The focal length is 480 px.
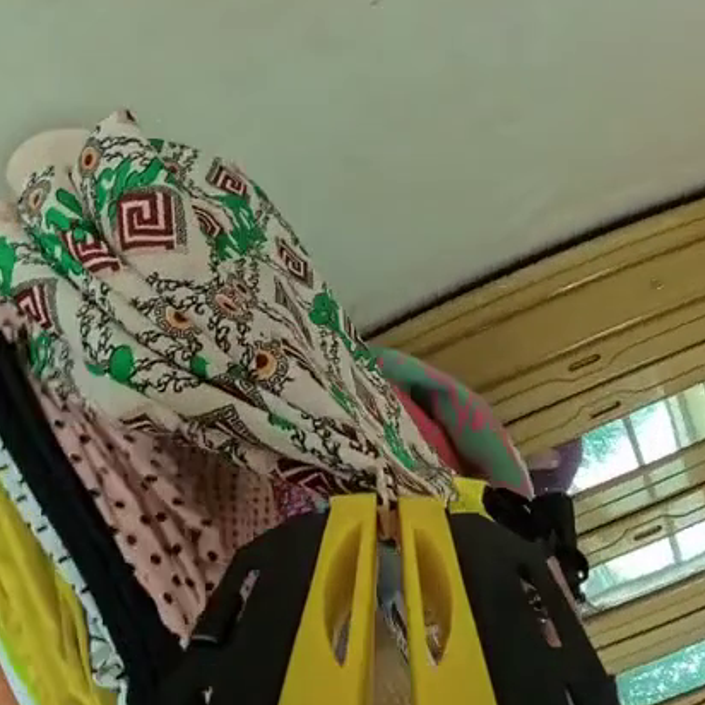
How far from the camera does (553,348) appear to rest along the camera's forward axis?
1.598 meters

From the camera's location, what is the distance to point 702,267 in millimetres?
1437

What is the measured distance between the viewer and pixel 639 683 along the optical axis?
1.378 m

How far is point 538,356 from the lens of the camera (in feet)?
5.297

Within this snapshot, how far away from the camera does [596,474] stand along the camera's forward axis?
153.9 cm

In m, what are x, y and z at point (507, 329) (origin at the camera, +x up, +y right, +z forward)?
(0.099, 0.539, 1.667)

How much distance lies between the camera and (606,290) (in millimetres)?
1552

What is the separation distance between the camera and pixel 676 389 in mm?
1426

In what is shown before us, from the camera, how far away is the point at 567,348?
1581 mm

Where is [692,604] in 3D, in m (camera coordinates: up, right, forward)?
(-0.865, 1.307, 1.346)

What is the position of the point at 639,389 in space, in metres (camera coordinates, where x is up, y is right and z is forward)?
(-0.072, 0.972, 1.474)

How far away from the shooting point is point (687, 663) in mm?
1318
